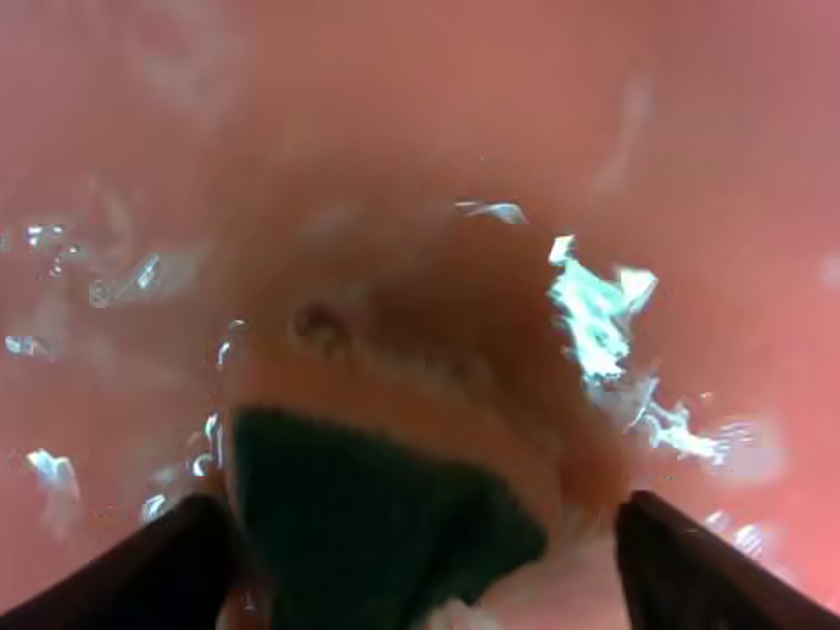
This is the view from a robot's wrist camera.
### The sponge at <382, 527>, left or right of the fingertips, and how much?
Left: 6 millimeters

